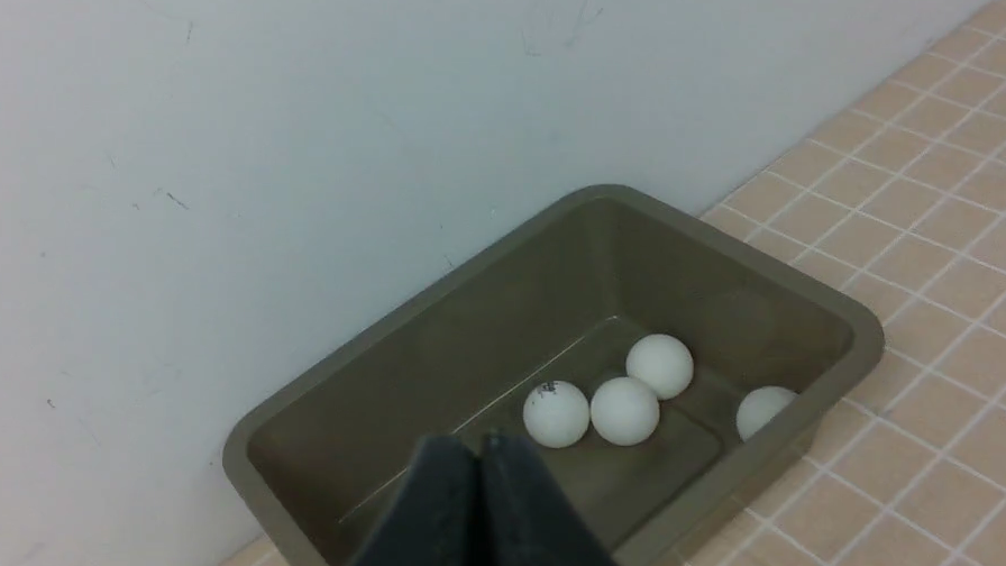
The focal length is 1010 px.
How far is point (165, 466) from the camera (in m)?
0.574
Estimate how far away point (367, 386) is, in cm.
59.1
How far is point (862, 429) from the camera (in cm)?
58.2
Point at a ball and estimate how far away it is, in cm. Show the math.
Location: (623, 401)
Endpoints: (624, 377), (624, 445)
Size in the image = 445 − 377 = 68 px
Physical size ≈ 3.9 cm
Depth = focal length × physical size ÷ size in the image = 1010 × 3.9 ÷ 68 = 57.9 cm
